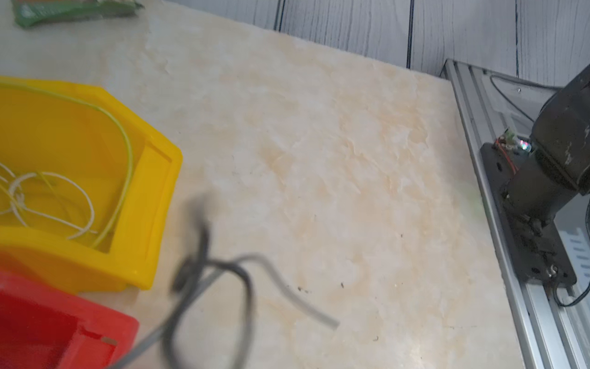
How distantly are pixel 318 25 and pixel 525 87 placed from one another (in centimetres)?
37.5

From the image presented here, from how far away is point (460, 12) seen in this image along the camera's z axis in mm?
498

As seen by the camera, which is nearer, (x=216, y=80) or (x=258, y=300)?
(x=258, y=300)

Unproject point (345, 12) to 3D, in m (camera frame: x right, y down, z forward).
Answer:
(0.086, -0.249, 0.525)

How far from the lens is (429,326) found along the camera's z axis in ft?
0.781

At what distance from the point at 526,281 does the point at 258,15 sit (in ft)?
1.705

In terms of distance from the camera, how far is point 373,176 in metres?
0.345

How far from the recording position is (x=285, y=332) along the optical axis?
22.8 cm

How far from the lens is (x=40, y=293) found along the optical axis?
0.563 ft

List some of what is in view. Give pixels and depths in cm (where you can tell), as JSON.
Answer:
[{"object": "yellow bin", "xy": [163, 167], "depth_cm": 26.3}, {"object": "thin dark strand", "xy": [315, 314]}]

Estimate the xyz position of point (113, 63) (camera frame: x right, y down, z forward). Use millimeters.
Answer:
(-185, -116, 405)

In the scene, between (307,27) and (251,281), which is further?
(307,27)

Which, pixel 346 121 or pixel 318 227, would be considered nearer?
pixel 318 227

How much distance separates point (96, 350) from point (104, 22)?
15.12 inches

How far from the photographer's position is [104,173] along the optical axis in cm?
28.6

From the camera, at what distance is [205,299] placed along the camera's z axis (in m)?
0.242

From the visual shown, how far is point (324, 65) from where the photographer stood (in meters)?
0.471

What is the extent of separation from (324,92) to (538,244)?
313 mm
